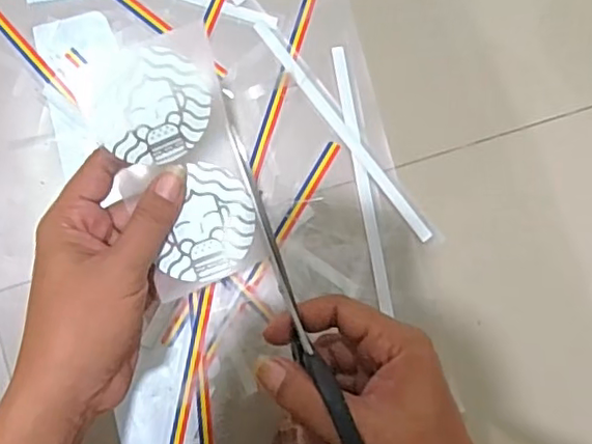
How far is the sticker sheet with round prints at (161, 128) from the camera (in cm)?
36.5
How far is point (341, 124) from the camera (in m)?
0.511
